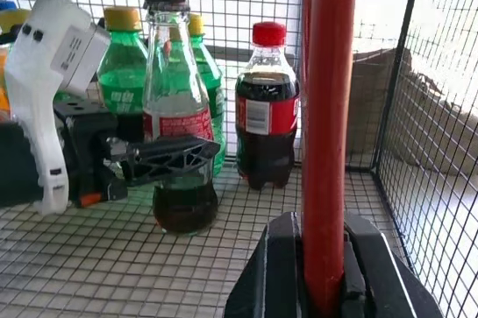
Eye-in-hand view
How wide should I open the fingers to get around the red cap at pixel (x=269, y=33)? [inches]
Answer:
around 1.1 inches
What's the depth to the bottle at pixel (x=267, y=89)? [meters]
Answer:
around 0.307 meters
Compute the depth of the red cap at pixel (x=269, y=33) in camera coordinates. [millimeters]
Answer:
around 298 millimeters
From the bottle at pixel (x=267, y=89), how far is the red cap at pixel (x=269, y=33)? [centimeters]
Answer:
around 4.7 centimeters
